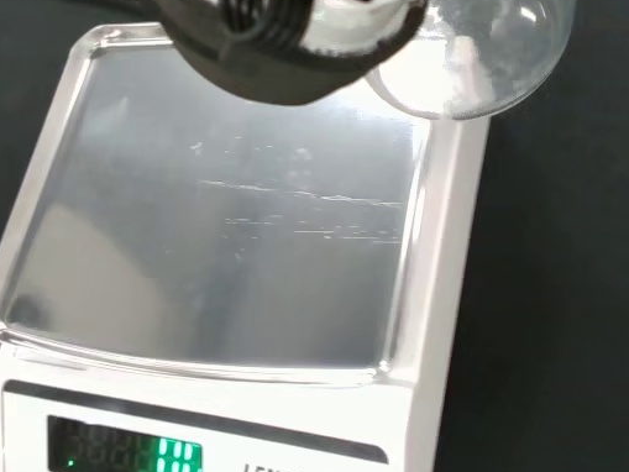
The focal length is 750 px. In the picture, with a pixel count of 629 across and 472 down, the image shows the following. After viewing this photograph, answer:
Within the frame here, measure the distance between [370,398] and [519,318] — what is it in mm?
94

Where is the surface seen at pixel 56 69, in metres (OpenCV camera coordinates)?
(-0.166, -0.107, 0.493)

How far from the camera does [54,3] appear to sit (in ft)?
1.71

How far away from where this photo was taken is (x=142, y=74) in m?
0.36

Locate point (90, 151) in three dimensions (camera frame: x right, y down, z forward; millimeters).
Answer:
(-102, -39, 348)

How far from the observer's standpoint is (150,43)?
1.191 ft

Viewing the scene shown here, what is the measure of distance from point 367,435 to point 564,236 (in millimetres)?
136

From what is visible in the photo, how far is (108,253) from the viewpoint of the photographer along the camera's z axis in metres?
0.32

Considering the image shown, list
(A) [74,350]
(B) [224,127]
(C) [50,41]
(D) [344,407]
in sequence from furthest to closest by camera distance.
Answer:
1. (C) [50,41]
2. (B) [224,127]
3. (A) [74,350]
4. (D) [344,407]

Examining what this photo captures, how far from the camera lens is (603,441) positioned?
0.976ft

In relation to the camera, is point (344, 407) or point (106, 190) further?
point (106, 190)

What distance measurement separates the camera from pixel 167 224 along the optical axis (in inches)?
12.59

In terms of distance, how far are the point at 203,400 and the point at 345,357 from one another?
6.6cm

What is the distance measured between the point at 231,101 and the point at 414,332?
136 mm

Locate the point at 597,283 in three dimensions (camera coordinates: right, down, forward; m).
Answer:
(0.122, 0.021, 0.325)

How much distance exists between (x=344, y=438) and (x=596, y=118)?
197 millimetres

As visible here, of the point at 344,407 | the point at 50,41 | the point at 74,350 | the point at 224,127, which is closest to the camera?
the point at 344,407

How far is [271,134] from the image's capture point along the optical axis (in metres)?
0.32

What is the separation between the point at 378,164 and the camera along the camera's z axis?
29.7 centimetres

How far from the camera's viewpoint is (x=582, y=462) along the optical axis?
0.972 ft

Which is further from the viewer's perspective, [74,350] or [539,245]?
[539,245]

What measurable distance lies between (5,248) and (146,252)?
0.07m

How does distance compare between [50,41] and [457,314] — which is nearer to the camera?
[457,314]
